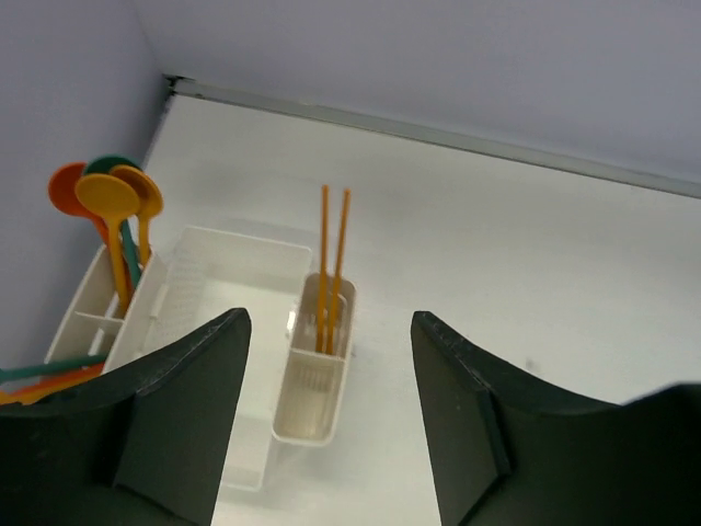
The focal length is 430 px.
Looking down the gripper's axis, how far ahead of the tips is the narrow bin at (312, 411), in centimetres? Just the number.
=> 7.6
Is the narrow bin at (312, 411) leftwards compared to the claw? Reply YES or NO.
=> YES
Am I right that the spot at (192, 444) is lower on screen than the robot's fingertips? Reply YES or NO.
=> YES
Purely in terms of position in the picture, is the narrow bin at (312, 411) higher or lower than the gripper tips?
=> lower
